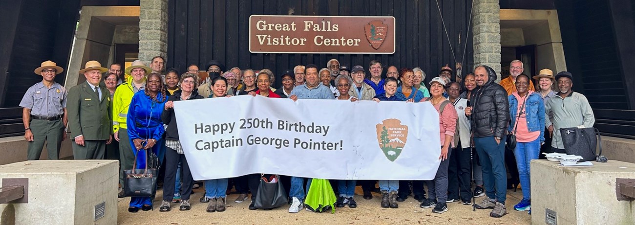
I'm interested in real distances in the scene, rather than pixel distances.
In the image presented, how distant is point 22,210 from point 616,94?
889 cm

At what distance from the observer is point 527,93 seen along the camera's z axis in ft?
15.3

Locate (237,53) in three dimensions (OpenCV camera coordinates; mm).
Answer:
(-1501, -1116, 7258)

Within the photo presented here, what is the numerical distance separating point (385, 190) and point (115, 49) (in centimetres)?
908

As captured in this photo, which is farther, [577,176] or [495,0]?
[495,0]

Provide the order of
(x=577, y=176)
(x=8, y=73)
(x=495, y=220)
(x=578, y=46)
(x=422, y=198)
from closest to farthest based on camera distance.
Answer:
(x=577, y=176), (x=495, y=220), (x=422, y=198), (x=8, y=73), (x=578, y=46)

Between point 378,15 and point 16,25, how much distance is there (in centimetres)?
636

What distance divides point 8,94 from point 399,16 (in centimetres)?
707

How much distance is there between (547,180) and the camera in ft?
12.5

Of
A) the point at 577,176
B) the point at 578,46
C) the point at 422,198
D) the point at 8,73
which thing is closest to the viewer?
the point at 577,176

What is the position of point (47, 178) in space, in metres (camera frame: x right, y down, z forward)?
(-2.29, 0.56, 3.28)

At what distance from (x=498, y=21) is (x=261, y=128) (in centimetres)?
529

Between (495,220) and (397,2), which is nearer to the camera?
(495,220)

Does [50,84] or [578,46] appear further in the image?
[578,46]

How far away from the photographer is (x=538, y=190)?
396 cm

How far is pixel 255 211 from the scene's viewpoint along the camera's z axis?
15.1 feet

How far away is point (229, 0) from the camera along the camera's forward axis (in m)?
7.30

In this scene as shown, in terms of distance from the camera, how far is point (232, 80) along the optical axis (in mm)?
5602

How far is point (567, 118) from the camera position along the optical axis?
15.2 ft

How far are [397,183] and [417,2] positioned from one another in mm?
4121

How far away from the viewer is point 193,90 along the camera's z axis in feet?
15.3

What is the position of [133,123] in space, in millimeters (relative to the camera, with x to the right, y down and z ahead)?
(-2160, 134, 4523)

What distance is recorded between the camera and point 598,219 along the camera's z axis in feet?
11.2
